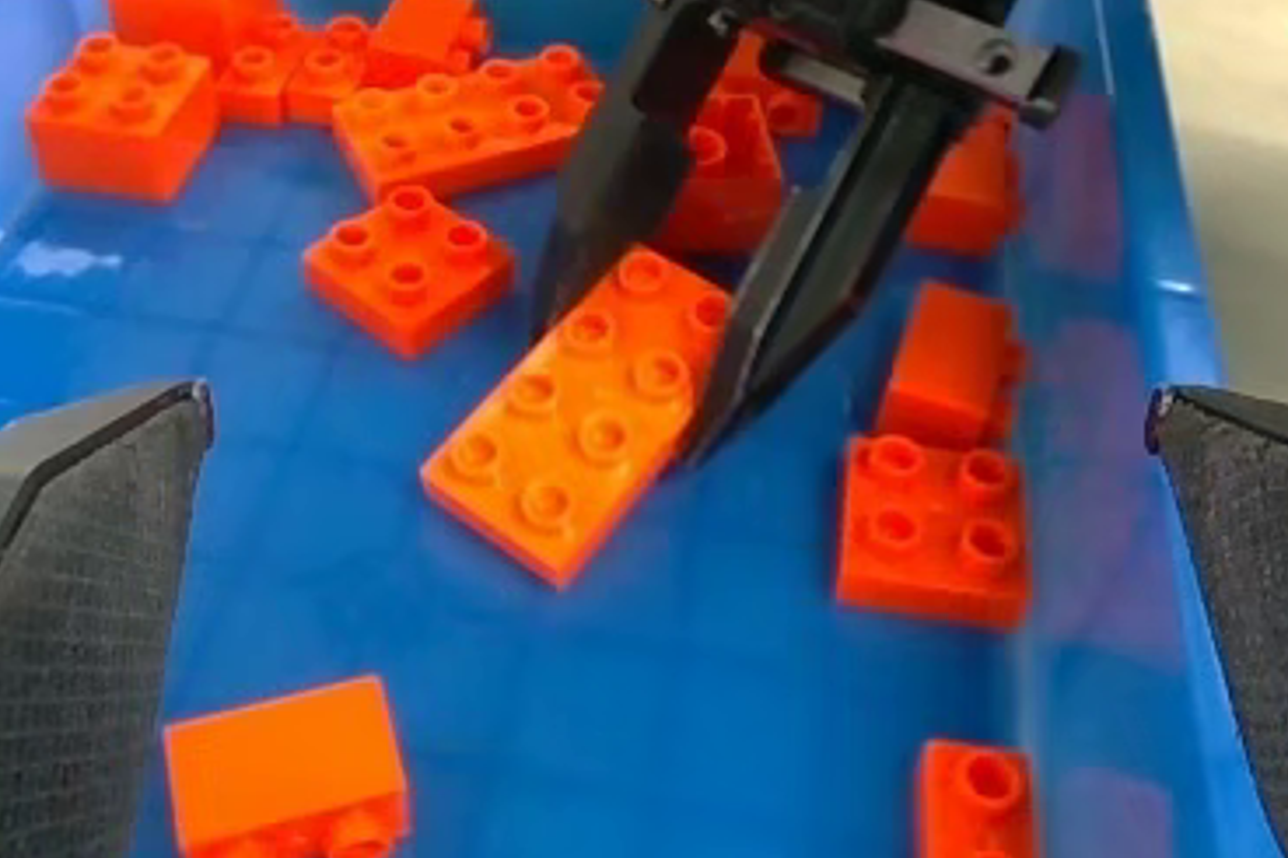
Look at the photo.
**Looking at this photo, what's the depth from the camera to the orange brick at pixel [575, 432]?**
9.2 inches

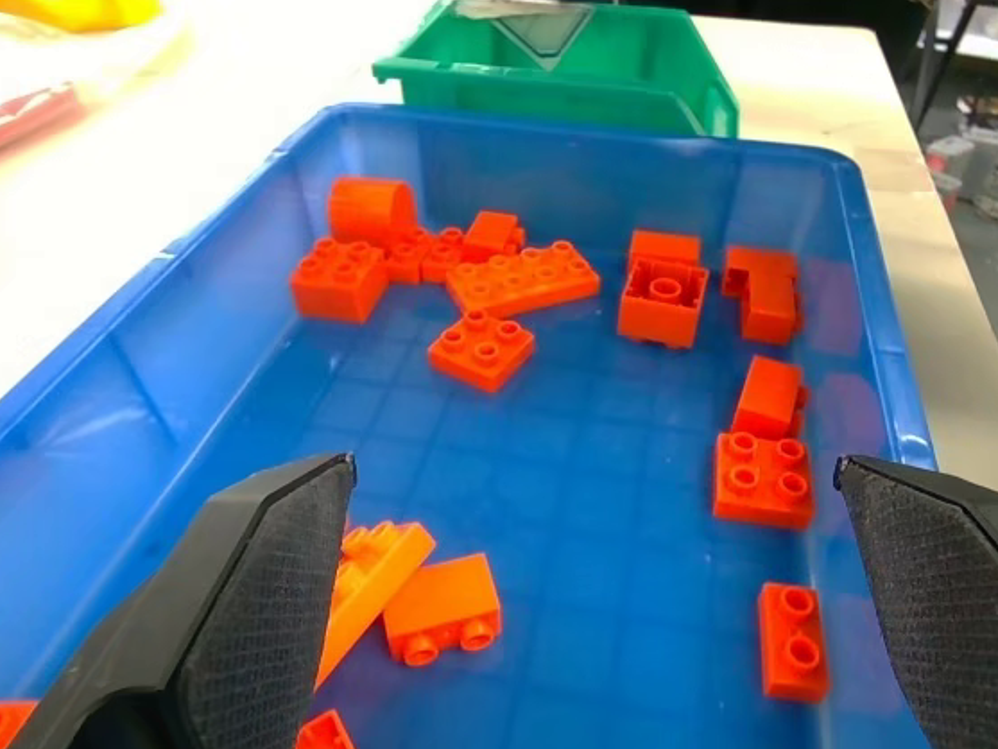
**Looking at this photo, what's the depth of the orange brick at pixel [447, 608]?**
7.3 inches

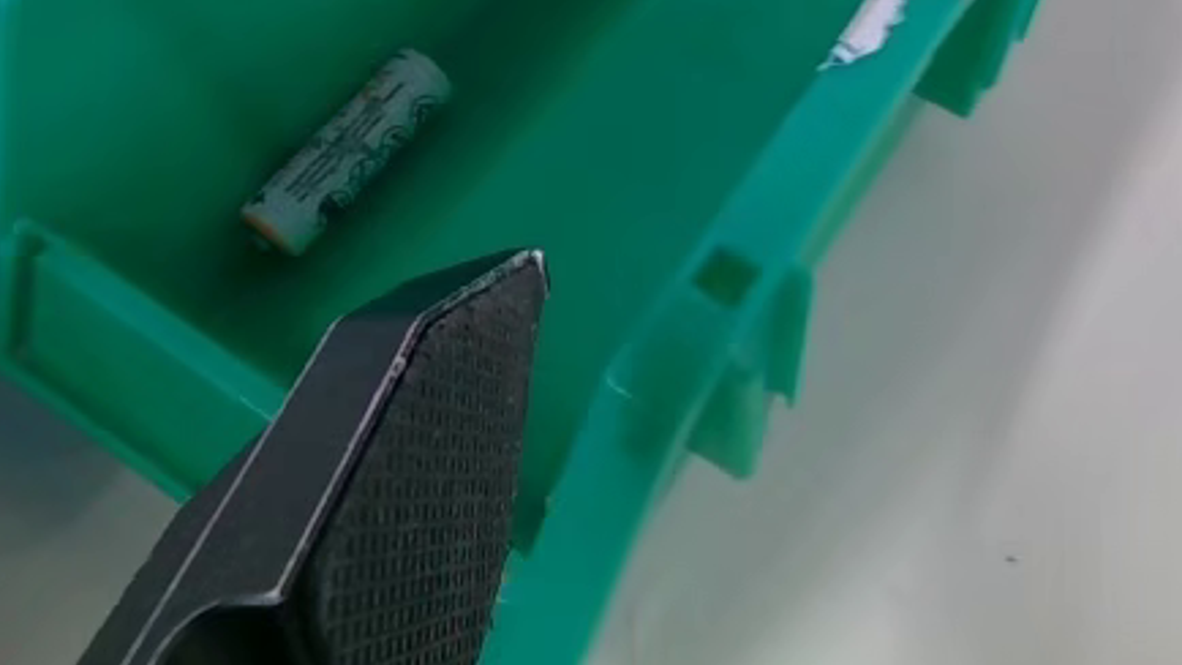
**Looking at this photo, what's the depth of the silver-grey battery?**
8.7 inches

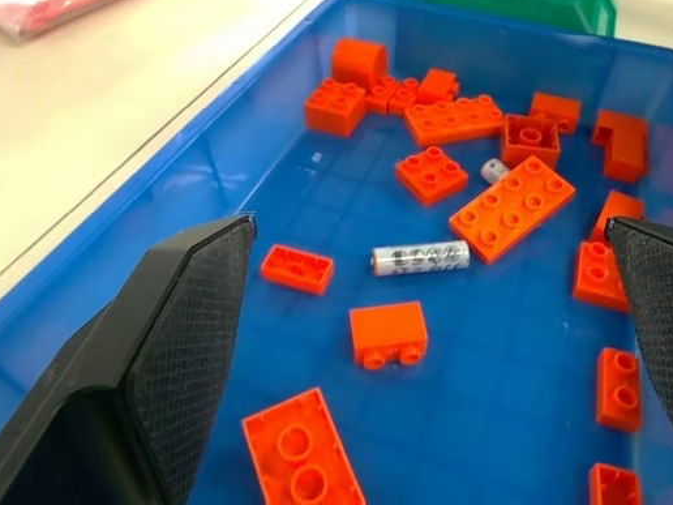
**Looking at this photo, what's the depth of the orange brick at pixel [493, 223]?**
10.1 inches

